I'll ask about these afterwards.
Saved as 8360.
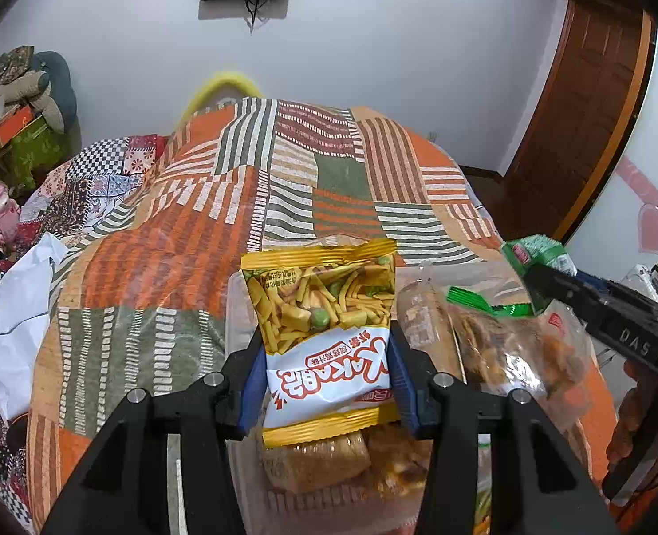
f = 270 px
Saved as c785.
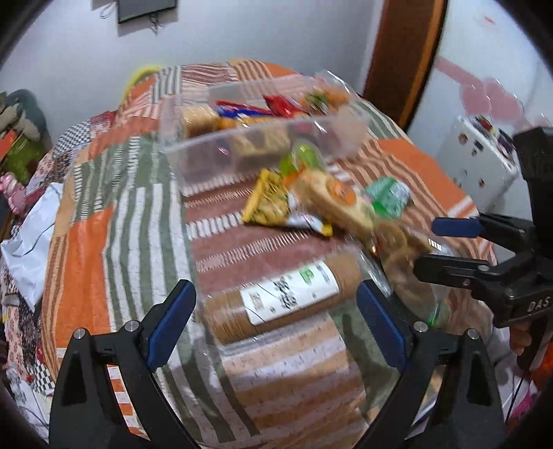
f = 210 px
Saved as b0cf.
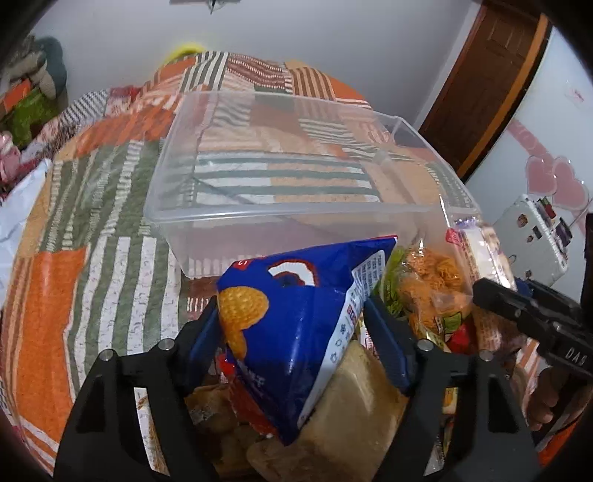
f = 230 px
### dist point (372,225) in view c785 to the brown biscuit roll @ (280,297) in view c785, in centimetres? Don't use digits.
ten centimetres

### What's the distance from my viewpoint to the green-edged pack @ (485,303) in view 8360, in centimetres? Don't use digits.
fifteen centimetres

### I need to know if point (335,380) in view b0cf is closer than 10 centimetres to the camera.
yep

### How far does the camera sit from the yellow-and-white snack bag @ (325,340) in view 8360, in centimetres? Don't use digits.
ten centimetres

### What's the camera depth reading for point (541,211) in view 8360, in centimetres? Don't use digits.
one hundred fifty-six centimetres

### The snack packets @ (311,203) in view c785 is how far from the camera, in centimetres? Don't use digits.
eighteen centimetres

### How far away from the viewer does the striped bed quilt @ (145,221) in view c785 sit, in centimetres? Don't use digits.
twenty centimetres

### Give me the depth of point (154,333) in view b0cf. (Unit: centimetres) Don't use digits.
eleven centimetres

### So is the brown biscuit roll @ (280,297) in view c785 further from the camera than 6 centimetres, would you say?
yep

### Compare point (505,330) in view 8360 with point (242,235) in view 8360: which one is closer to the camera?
point (505,330) in view 8360

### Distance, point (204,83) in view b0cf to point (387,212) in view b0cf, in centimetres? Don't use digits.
forty-seven centimetres

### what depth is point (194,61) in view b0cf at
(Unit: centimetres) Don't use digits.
forty-four centimetres

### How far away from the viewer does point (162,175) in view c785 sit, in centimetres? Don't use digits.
twenty-five centimetres

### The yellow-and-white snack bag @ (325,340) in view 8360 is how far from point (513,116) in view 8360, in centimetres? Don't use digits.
two hundred thirty-six centimetres

